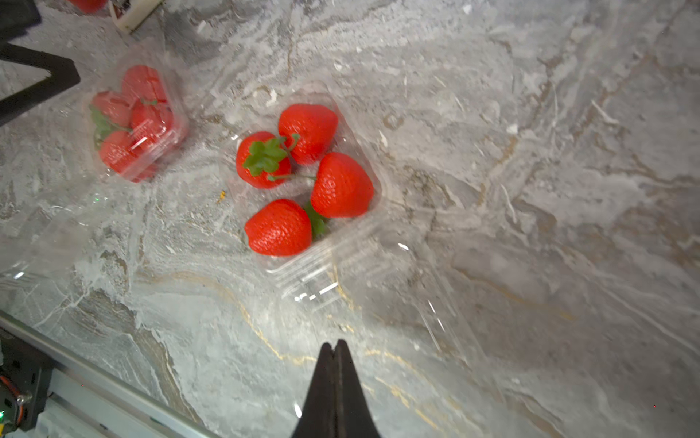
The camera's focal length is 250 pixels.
Q1. From the camera's point of view, is the strawberry at x=278, y=229 or the container at x=132, y=110 farther away?
A1. the container

Q2. How wide does the hand have to open to take the strawberry at x=278, y=229? No need to be exact.
A2. 0.04 meters

